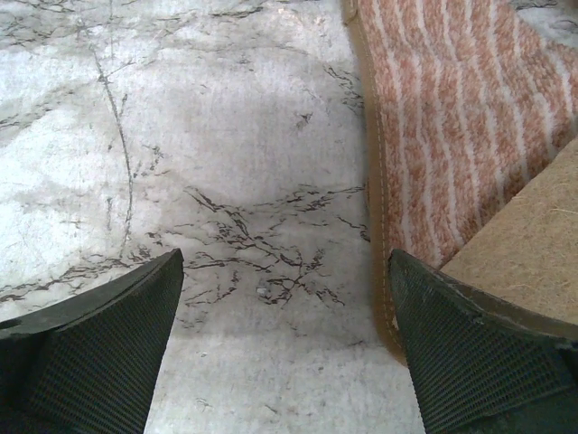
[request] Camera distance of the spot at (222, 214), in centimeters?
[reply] Roughly 18.2 centimeters from the viewpoint.
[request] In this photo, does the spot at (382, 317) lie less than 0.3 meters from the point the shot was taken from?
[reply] yes
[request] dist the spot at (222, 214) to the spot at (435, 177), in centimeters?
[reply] About 10.9 centimeters, straight-line.
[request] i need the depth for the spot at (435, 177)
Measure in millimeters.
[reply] Estimated at 176 millimeters.
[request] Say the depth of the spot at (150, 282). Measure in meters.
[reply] 0.113 meters or so.
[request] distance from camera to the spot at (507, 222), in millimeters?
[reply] 158 millimeters from the camera.
